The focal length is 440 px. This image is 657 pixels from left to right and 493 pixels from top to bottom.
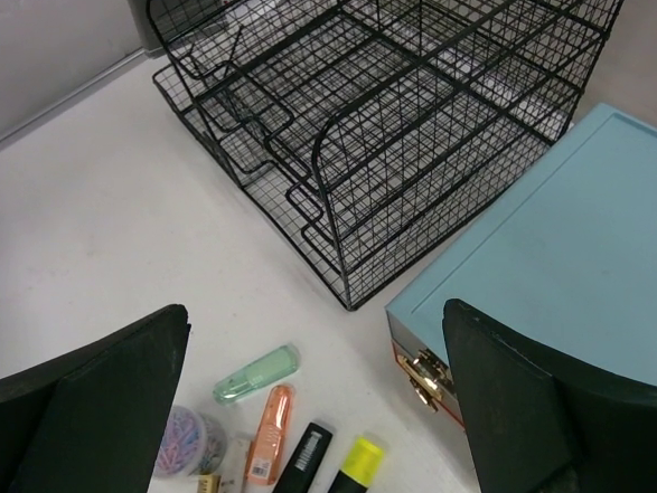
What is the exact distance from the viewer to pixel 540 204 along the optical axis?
0.986 feet

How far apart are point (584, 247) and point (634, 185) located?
6.0 centimetres

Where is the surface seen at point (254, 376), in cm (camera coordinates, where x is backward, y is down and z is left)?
(-41.6, 12.3, 7.0)

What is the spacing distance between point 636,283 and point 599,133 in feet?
0.382

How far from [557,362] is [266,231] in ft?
1.434

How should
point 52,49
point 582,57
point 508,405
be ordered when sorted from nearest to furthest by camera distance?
1. point 508,405
2. point 582,57
3. point 52,49

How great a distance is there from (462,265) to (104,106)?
617 mm

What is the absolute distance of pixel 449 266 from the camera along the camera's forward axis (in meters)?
0.289

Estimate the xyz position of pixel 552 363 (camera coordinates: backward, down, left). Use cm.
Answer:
(-8.9, 2.4, -4.6)

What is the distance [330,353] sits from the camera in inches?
16.78

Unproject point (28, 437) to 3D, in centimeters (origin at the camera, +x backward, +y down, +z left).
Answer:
(-7.1, 3.1, 4.9)

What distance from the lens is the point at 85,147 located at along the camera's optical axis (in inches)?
25.02

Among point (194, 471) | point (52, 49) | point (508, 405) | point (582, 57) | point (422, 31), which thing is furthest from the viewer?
point (52, 49)

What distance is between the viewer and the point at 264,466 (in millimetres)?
375

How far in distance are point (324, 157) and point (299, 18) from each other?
0.934 ft

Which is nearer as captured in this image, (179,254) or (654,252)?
(654,252)

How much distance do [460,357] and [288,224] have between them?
0.389 metres

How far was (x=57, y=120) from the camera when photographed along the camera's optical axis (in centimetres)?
67.7

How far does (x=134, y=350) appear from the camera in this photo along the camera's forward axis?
11.0cm

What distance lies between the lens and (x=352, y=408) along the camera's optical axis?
398 millimetres

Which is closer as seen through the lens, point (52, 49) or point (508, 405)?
point (508, 405)

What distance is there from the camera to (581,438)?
0.067 meters

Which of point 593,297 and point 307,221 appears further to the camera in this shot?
point 307,221
